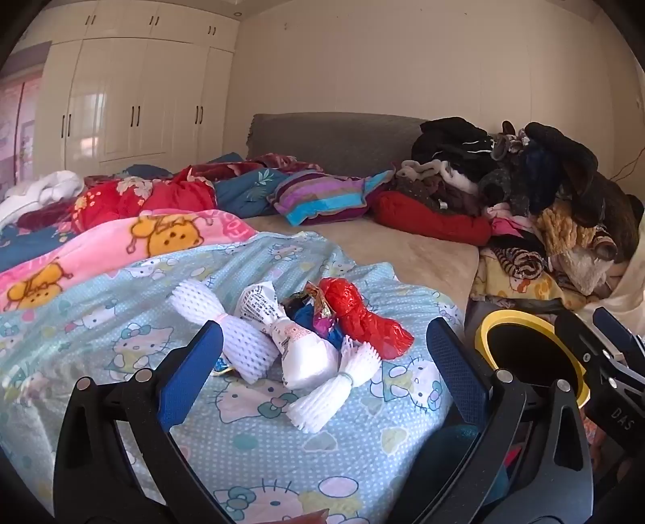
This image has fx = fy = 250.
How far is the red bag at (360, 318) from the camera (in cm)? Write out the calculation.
Physical span ≈ 14.5 cm
Edge pixels: (319, 283), (402, 354)
Apparent span = √((402 - 319)² + (354 - 283)²) = 109 px
Depth = focal length · physical span / apparent span = 250 · 14.5 / 109 = 33.3 cm
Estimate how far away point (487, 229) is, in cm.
87.7
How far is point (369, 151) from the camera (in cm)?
160.8
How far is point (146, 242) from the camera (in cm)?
48.2
